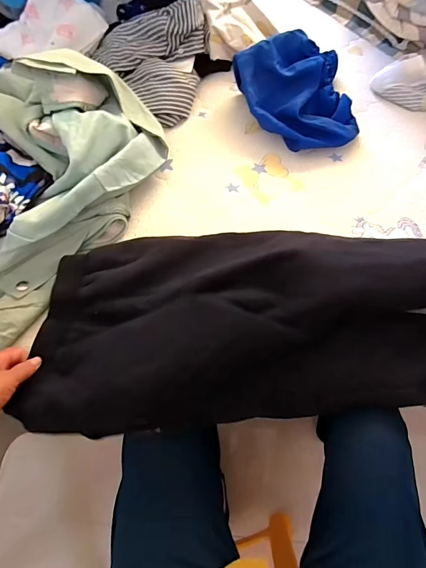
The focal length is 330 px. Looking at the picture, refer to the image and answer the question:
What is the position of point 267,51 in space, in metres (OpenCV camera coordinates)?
(0.104, -0.432, 0.580)

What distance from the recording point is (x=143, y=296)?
484 mm

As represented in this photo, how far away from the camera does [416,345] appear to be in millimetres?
417

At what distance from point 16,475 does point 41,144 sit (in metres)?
0.83

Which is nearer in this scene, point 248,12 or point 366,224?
point 366,224

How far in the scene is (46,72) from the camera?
529 mm

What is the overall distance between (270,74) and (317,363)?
0.52 metres

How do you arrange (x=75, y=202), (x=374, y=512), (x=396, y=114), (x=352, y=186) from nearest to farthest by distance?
(x=374, y=512)
(x=75, y=202)
(x=352, y=186)
(x=396, y=114)

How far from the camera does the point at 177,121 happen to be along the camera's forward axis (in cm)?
66.4

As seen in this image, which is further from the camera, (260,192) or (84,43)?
(84,43)

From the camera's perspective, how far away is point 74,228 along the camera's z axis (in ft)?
1.79

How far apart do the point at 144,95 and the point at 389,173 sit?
1.614 ft

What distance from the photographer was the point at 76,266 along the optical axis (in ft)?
1.66

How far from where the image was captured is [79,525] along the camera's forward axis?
2.991ft

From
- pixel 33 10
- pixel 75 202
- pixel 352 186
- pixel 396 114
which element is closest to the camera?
pixel 75 202

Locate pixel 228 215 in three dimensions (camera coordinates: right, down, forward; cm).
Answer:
(3.1, -12.4, 57.4)

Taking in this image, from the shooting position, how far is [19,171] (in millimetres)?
545

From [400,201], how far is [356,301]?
24.5 centimetres

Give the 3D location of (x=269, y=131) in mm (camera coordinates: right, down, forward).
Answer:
(111, -294, 609)

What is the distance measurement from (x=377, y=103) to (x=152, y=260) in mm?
581

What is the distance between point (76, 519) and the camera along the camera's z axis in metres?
0.92

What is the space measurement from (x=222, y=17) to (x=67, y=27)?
1.026 ft
